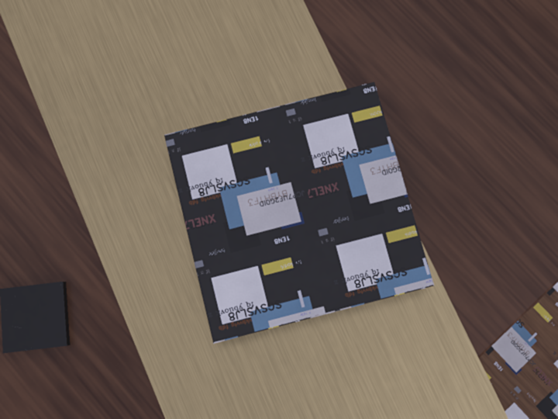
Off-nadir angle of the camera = 9 degrees
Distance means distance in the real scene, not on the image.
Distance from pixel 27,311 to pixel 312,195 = 225 millimeters
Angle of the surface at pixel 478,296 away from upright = 90 degrees
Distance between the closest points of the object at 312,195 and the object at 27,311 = 99 millimeters
